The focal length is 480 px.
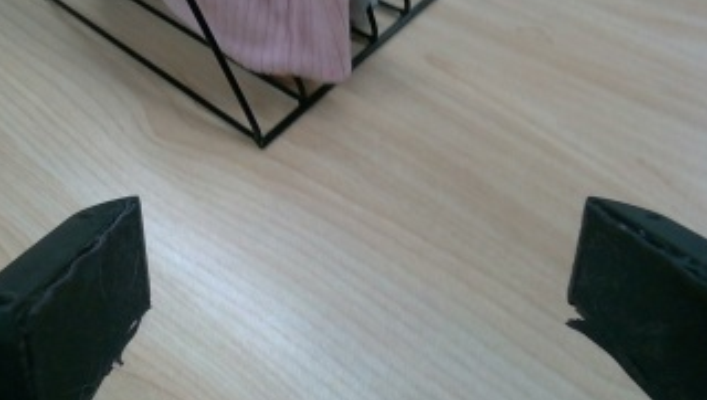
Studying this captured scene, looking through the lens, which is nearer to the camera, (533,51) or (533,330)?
(533,330)

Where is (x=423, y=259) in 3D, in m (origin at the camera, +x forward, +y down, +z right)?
(0.201, 0.024, 0.028)

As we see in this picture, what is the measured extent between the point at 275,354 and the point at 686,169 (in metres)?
0.206

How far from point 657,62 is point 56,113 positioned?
0.323 meters

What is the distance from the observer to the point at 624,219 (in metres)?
0.083

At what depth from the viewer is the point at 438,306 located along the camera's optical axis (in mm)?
191

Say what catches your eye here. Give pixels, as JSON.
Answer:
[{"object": "wire rack", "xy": [259, 138]}]

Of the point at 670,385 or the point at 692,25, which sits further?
the point at 692,25

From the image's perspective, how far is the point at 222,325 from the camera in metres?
0.180

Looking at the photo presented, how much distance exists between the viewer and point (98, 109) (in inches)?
9.26

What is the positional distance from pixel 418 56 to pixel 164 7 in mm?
157

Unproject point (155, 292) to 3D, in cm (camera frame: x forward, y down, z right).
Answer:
(18.6, 3.7, -7.9)

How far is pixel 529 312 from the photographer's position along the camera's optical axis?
0.631 ft

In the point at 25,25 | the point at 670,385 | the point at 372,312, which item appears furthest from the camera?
the point at 25,25

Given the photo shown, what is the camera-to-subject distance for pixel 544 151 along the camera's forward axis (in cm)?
23.6

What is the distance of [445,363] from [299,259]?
0.223 feet

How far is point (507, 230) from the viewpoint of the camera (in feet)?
0.693

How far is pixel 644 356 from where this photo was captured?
0.259 ft
